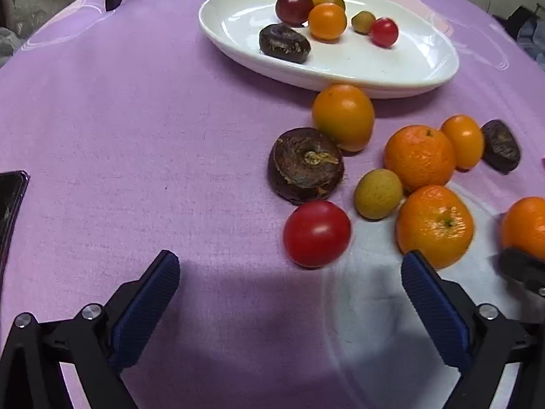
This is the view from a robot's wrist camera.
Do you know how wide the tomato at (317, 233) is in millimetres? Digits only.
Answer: 32
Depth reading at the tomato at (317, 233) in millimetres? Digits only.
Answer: 116
